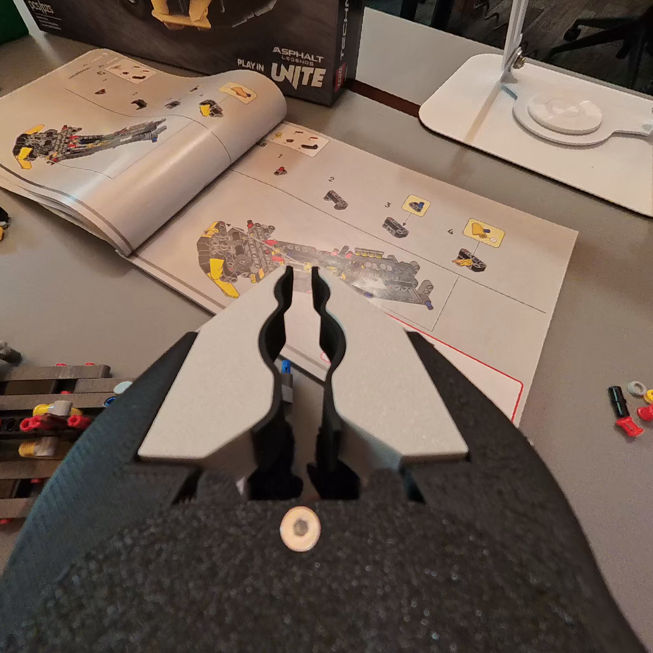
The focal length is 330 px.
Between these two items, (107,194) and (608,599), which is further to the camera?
(107,194)

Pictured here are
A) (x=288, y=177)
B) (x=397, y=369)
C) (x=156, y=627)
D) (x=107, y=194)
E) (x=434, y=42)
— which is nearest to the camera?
(x=156, y=627)

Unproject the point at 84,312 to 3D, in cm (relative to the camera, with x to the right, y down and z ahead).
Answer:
(-15.7, -1.0, 20.2)

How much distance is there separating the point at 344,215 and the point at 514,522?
0.22m

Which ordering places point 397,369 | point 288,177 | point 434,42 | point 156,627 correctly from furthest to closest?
point 434,42, point 288,177, point 397,369, point 156,627

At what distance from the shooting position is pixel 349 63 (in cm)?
30.2

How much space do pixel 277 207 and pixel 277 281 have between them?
14.5cm

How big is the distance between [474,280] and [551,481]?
181mm

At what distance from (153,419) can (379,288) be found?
0.17 meters

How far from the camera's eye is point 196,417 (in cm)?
7.1

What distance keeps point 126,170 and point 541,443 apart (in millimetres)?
303

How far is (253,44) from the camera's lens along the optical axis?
281 millimetres

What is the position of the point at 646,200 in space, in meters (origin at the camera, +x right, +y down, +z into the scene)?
(0.247, -0.099, 0.263)

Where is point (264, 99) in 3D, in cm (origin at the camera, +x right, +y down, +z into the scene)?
(-5.2, -19.2, 26.0)

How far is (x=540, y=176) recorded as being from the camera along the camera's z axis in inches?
10.89

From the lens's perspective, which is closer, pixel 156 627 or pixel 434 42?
pixel 156 627

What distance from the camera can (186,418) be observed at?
71 mm

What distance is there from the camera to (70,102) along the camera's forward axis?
0.29 metres

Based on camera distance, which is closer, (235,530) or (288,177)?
(235,530)

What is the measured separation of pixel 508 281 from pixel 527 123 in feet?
0.58

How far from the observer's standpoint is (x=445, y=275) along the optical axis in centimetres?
22.5

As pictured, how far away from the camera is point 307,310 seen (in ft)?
0.68

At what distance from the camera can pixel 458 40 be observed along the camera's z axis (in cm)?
37.5
